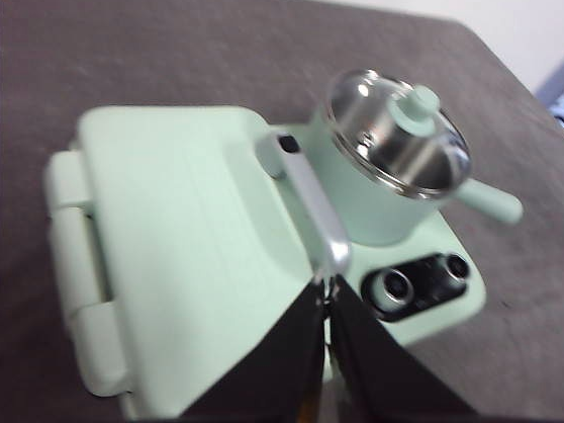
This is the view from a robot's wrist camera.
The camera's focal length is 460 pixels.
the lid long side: 15.0 centimetres
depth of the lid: 41.7 centimetres
